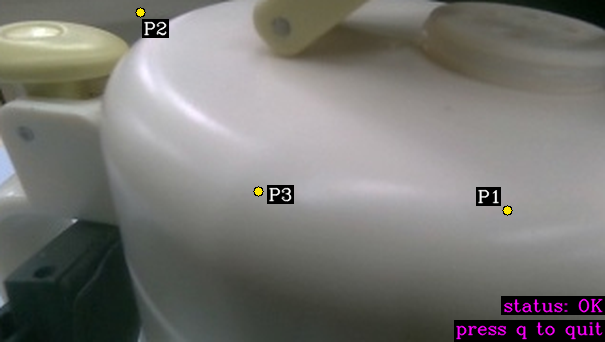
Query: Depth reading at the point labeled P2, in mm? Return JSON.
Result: {"answer_mm": 1280}
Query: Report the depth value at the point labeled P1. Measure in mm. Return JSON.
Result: {"answer_mm": 43}
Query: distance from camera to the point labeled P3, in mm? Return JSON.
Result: {"answer_mm": 46}
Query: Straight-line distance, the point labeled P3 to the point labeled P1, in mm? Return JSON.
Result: {"answer_mm": 27}
